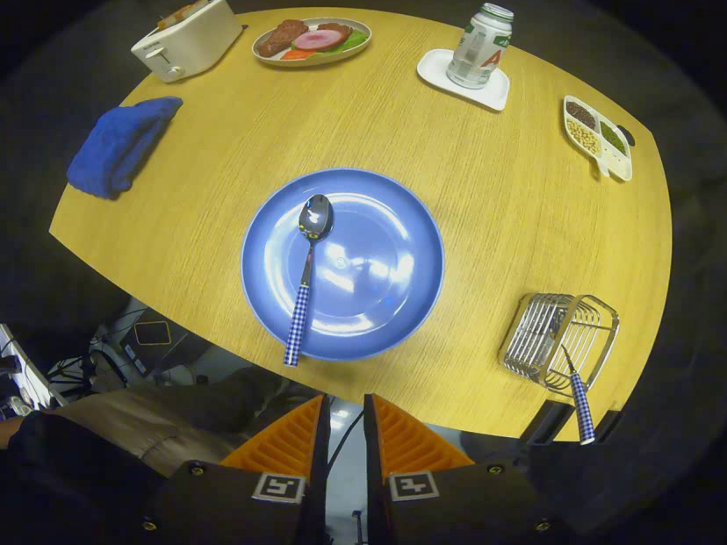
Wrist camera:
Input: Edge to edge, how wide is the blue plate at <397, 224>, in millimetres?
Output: 204 millimetres
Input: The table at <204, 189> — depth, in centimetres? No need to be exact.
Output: 31 centimetres
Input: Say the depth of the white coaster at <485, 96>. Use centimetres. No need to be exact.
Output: 29 centimetres
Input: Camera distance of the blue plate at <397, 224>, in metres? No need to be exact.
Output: 0.29 metres
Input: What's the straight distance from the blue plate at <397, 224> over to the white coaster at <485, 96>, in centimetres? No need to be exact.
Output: 28 centimetres
